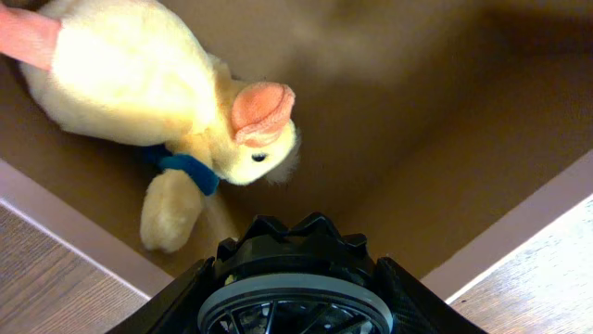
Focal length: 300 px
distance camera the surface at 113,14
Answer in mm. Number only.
104
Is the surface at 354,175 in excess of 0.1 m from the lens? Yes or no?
Yes.
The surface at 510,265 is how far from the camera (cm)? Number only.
22.3
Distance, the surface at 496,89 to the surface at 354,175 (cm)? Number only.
9.3
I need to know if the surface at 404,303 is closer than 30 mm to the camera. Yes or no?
No.
